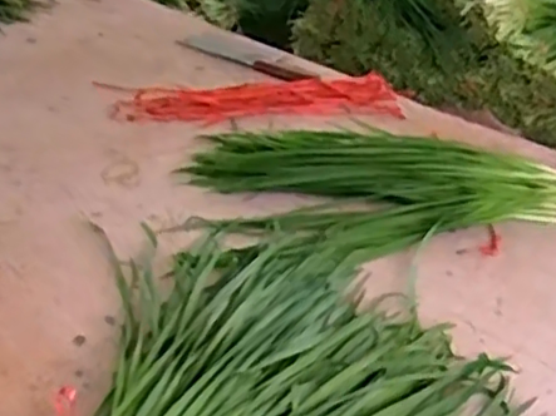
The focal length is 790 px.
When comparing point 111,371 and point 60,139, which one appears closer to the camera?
point 111,371

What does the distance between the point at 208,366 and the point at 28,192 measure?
0.376 m

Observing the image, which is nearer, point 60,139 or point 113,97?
point 60,139

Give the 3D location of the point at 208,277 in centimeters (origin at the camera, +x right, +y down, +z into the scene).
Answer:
(-6.4, 6.5, 73.4)

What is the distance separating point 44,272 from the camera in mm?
750

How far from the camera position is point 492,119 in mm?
1605

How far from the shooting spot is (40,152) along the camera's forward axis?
932 millimetres

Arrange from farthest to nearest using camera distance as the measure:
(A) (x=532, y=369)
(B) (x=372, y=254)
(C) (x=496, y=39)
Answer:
1. (C) (x=496, y=39)
2. (B) (x=372, y=254)
3. (A) (x=532, y=369)

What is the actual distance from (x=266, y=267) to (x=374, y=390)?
0.561ft

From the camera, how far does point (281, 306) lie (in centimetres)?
69.5

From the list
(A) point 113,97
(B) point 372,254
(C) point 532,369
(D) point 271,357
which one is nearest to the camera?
(D) point 271,357

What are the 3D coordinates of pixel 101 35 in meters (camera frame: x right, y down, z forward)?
(-0.294, -0.287, 1.310)

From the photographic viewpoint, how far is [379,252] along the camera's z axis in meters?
0.823

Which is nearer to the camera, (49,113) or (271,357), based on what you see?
(271,357)

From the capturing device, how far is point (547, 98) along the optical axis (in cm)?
151.6

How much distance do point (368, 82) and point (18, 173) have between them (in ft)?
1.787

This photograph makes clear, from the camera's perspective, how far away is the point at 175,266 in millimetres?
757

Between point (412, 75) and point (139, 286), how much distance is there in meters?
1.108

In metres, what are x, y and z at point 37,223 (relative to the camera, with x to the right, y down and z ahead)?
(-0.252, 0.016, 0.823)

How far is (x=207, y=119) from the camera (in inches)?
41.68

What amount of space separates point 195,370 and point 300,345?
109mm

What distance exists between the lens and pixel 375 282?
0.783 meters

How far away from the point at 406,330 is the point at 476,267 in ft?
0.506
